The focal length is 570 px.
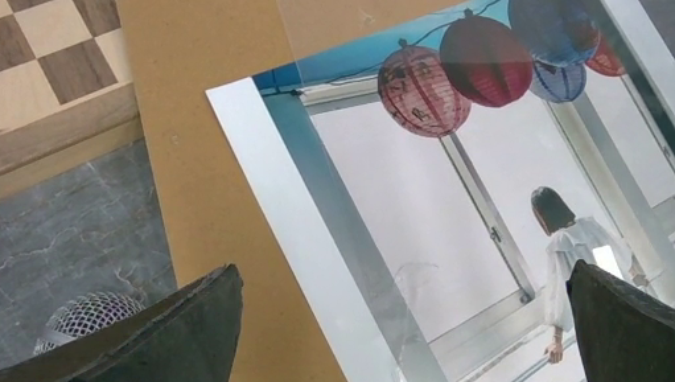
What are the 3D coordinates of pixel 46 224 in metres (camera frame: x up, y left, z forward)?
(-0.018, 0.150, 0.319)

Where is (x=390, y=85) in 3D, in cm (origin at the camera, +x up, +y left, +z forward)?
(6.2, -3.2, 33.8)

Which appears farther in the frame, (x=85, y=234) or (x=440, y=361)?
(x=85, y=234)

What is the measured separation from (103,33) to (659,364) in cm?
32.2

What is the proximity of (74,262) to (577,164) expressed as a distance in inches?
11.37

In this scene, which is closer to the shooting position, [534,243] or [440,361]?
[440,361]

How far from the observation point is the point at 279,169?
0.315 meters

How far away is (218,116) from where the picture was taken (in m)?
0.318

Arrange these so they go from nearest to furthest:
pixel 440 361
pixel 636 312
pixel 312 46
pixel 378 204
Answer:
1. pixel 636 312
2. pixel 440 361
3. pixel 378 204
4. pixel 312 46

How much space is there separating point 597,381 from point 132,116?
271 mm

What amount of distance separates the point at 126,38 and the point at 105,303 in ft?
0.470

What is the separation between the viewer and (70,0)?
1.108ft

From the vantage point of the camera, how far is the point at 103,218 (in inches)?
12.70

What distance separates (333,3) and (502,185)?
0.487 feet

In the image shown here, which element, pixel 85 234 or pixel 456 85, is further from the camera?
pixel 456 85

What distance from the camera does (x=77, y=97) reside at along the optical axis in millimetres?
319

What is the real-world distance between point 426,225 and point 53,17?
231 millimetres

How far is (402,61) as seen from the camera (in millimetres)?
344

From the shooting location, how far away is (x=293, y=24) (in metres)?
0.342

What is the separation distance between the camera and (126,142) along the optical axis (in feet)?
1.100

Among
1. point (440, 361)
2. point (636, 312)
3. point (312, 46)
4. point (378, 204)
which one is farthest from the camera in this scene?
point (312, 46)

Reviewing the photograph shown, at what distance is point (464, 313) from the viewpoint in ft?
0.996

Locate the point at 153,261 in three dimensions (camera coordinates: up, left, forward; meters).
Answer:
(-0.037, 0.095, 0.317)
